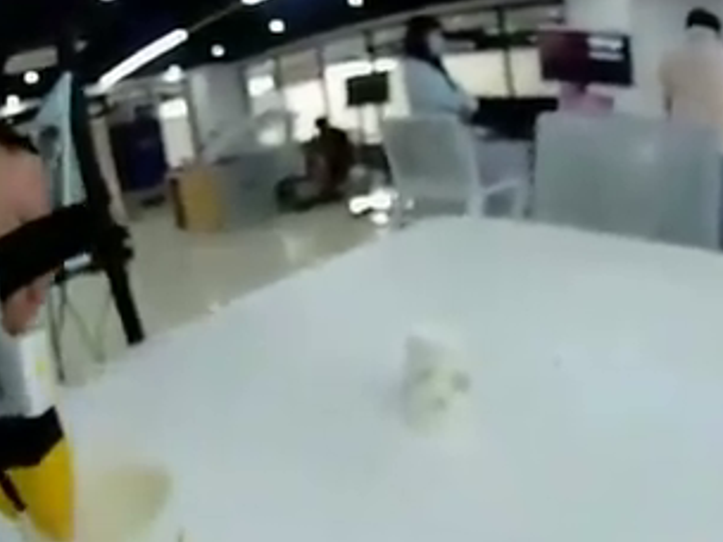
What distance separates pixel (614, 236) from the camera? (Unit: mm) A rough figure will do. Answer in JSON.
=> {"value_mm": 982}
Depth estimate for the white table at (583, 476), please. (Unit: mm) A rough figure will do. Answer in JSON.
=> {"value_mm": 330}
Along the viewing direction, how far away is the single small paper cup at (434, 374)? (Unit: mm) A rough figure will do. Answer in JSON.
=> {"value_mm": 399}
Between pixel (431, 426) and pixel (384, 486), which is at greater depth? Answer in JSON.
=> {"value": "pixel (431, 426)"}
